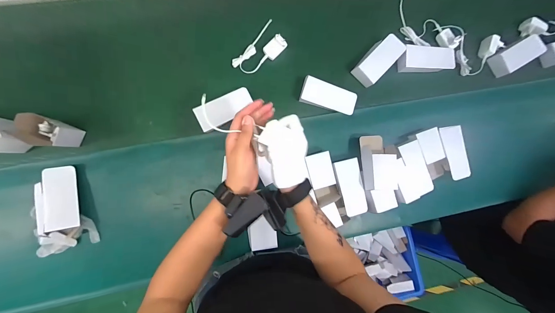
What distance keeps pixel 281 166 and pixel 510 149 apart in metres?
0.819

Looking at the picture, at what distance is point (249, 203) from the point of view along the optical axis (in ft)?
1.172

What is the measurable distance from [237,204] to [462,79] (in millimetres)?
801

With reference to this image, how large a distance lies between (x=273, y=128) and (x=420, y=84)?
0.600m

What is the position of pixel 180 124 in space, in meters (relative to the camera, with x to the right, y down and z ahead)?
(-0.284, -0.095, 0.729)

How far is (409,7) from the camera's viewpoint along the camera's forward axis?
0.741 metres

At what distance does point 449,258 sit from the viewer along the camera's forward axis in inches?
47.92

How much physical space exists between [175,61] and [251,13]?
0.260 meters

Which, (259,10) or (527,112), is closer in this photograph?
(259,10)

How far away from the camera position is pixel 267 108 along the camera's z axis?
1.344 ft

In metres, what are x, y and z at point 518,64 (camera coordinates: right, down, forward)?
(0.715, -0.272, 0.738)

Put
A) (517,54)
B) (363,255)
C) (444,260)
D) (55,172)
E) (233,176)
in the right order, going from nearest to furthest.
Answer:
(233,176), (55,172), (517,54), (363,255), (444,260)

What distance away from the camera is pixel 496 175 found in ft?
2.661

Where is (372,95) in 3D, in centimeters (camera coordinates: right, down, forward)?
(26.9, -17.3, 70.8)

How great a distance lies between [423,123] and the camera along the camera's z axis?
2.478 ft

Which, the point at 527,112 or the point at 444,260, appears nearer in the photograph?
the point at 527,112

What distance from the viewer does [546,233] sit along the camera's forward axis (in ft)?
2.274

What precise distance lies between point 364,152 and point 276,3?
1.558ft

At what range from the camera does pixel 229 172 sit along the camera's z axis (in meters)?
0.380

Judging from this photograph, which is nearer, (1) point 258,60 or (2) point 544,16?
(1) point 258,60

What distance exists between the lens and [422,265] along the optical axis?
5.491 feet

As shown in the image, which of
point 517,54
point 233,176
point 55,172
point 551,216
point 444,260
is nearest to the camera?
point 233,176

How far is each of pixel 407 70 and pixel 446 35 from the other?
175 mm
